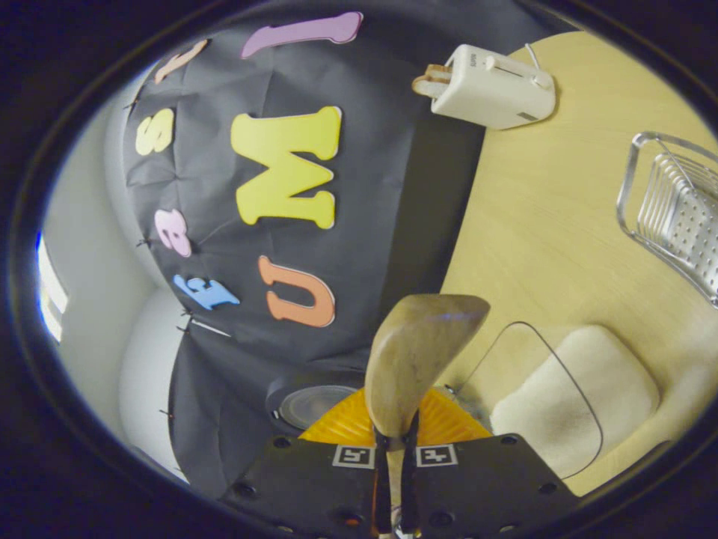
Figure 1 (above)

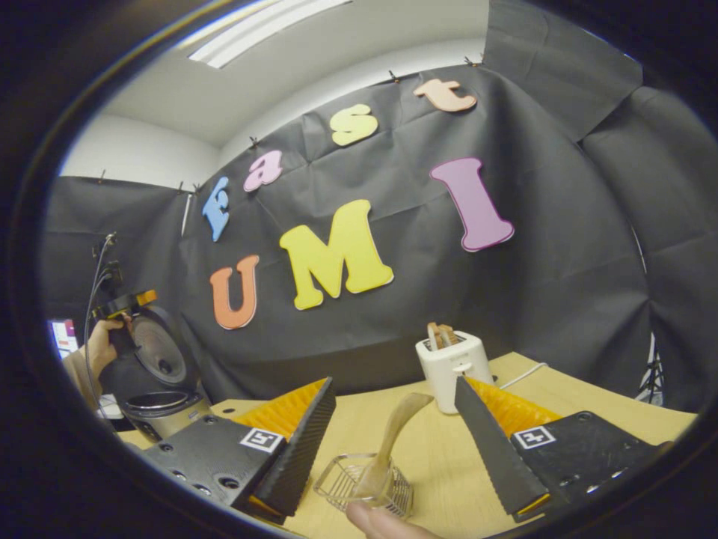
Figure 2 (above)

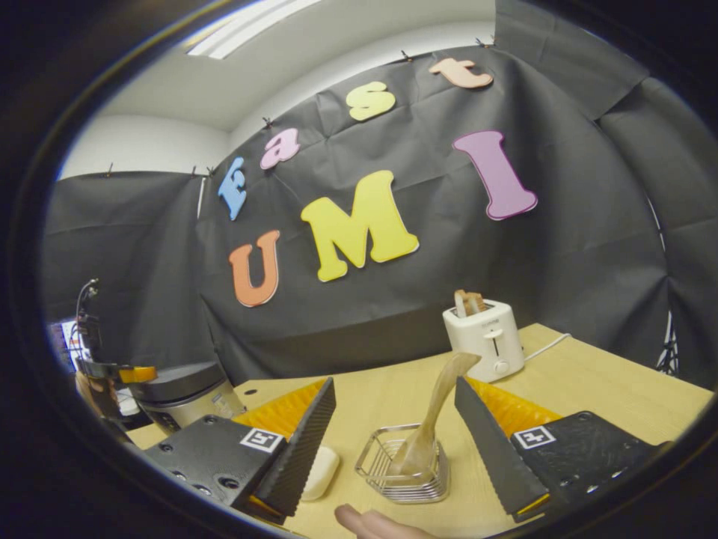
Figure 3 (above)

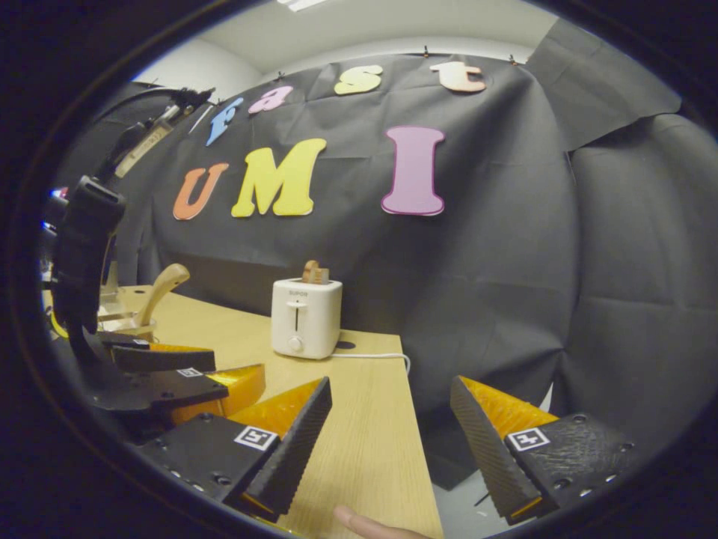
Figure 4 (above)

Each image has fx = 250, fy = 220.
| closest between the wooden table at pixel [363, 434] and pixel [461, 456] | wooden table at pixel [363, 434] |
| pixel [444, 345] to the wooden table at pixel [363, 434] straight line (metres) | 0.415 |
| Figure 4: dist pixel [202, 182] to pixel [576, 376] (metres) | 1.560 |
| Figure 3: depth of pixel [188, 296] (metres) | 1.035 |
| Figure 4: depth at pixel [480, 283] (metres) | 0.557 |
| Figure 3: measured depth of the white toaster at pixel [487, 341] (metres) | 0.373 |
